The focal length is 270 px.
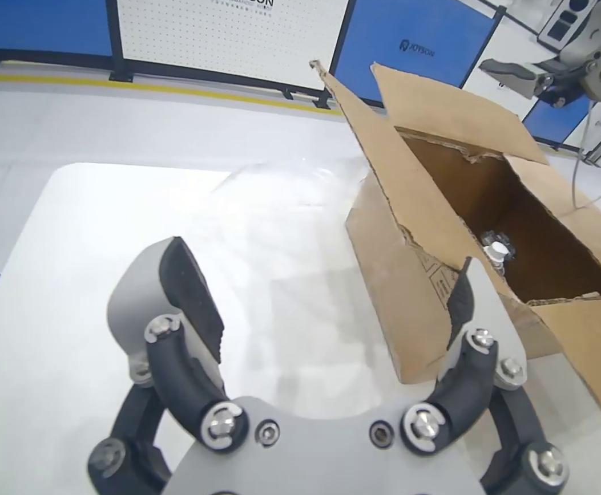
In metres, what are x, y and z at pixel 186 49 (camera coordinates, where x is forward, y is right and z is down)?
(1.805, -0.766, -1.326)

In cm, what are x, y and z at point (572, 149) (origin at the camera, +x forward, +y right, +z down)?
(402.6, 466.0, -168.4)

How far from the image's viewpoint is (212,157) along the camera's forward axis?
1.476 m

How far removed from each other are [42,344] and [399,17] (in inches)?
107.80

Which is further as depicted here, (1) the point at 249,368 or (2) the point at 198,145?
(2) the point at 198,145

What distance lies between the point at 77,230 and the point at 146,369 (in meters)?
0.306

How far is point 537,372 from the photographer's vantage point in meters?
0.315

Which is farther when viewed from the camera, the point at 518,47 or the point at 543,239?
the point at 518,47

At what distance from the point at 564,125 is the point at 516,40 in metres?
2.163

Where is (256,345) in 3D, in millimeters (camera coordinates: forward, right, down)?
(269, -42, 96)

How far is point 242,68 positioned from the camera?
198.7 centimetres

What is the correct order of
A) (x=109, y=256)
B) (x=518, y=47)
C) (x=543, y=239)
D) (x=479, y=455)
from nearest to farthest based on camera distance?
1. (x=479, y=455)
2. (x=109, y=256)
3. (x=543, y=239)
4. (x=518, y=47)

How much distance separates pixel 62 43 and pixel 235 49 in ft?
3.367

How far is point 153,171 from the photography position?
1.299 ft

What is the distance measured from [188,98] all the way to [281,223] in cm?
189.2

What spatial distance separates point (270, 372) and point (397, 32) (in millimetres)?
2707

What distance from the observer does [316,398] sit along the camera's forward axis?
246 millimetres

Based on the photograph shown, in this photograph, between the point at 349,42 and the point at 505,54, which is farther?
the point at 505,54

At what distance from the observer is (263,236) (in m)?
0.366

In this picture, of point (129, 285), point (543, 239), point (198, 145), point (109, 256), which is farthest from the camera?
point (198, 145)

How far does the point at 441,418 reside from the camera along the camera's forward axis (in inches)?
2.43

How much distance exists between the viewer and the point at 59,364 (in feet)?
0.741

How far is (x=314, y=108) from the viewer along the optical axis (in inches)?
89.44
